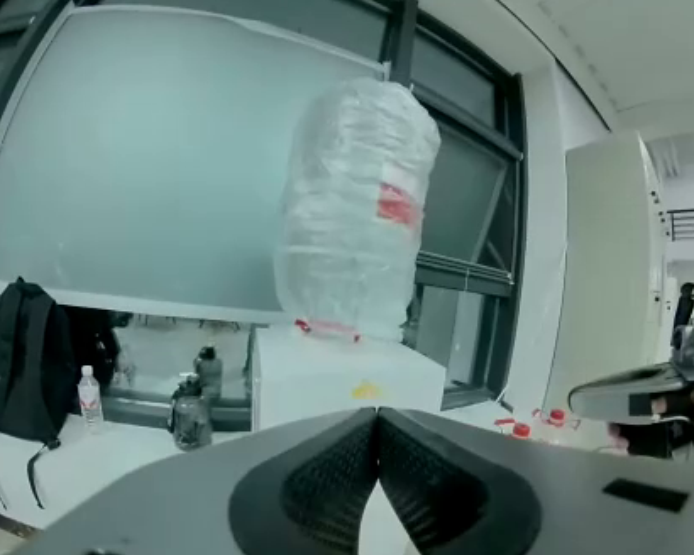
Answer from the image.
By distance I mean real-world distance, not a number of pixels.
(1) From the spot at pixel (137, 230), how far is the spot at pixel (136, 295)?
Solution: 218 millimetres
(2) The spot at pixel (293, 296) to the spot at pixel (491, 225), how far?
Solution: 1432 millimetres
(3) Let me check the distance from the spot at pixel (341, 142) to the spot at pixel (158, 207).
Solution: 757 millimetres
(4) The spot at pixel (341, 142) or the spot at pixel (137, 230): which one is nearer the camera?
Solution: the spot at pixel (341, 142)
